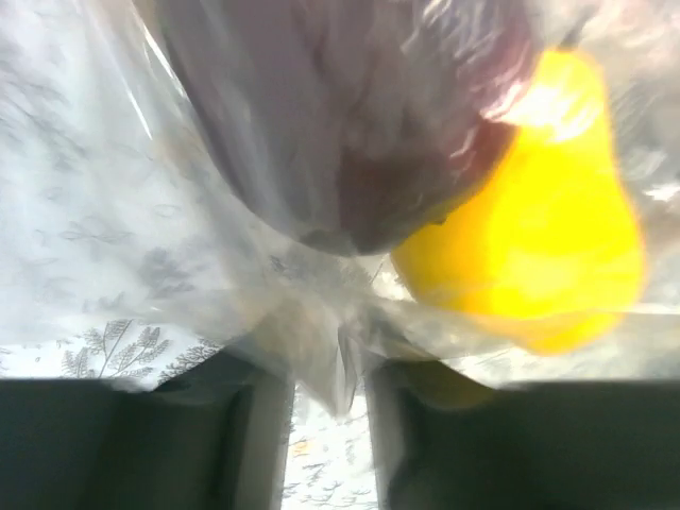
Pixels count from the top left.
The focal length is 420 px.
Right now, the zip-top bag @ x=265, y=318 is 3.9 cm from the gripper tips.
